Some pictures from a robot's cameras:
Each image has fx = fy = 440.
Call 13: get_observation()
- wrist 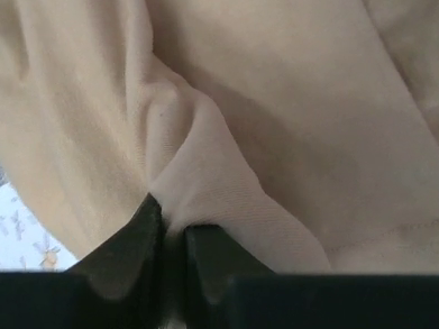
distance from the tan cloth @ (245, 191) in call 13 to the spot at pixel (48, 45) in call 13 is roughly 0.10 meters
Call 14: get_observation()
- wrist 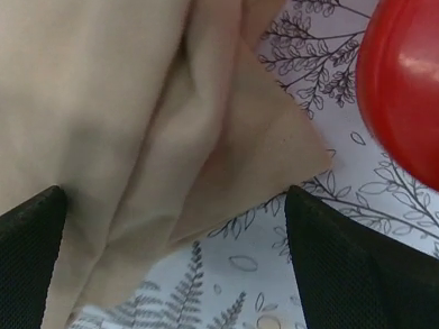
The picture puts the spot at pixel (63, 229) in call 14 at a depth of 0.15 meters.
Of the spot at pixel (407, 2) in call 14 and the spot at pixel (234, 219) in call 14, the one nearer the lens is the spot at pixel (407, 2) in call 14.
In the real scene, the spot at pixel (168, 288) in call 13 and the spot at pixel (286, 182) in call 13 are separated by 0.08 meters, point to point.
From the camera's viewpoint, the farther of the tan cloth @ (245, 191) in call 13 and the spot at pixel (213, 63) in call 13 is the spot at pixel (213, 63) in call 13.
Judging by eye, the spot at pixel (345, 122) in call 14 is 0.15 meters from the camera.
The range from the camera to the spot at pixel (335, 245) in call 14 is 0.11 meters.
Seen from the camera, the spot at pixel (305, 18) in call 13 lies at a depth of 0.16 meters.
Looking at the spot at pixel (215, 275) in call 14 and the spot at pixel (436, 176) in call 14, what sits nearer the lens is the spot at pixel (436, 176) in call 14.
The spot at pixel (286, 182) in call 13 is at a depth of 0.18 meters.
